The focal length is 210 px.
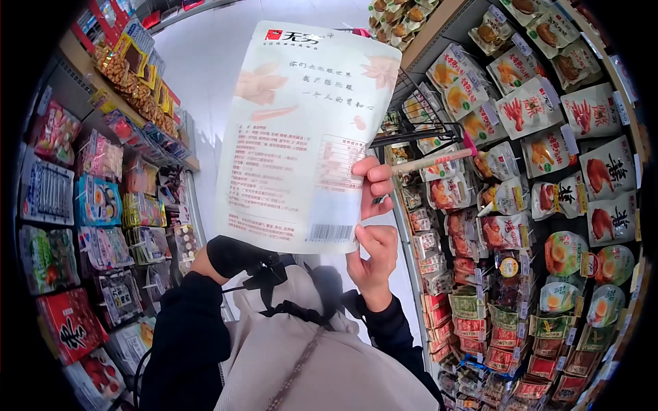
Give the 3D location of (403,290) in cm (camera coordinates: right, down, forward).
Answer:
(55.5, 64.6, 155.8)

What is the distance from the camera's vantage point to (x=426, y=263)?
1.341 metres

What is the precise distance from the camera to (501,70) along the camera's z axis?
521mm

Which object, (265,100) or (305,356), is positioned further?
(305,356)

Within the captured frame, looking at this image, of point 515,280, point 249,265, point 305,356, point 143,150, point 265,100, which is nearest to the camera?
point 265,100

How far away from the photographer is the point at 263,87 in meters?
0.178

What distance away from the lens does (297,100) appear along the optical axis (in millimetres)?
180

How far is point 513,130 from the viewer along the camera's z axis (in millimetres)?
516

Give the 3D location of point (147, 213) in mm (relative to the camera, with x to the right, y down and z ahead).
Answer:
(-869, 17, 686)

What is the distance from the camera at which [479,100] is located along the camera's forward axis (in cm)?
64.5

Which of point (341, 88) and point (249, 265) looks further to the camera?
point (249, 265)

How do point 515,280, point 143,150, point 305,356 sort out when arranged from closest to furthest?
point 305,356, point 143,150, point 515,280

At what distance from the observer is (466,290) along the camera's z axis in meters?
0.972

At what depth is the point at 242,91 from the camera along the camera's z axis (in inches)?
7.09

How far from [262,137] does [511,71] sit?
989 mm

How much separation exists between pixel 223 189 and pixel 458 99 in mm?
998

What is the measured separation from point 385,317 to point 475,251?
78.2cm

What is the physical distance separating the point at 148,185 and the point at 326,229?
40.37 inches

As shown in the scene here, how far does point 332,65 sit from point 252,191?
154 mm

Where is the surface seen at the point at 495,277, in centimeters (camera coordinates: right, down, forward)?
(92.2, 38.4, 90.6)

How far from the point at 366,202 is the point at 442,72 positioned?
3.165 feet

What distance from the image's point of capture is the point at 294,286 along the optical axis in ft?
1.471

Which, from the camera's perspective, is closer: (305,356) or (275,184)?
(275,184)
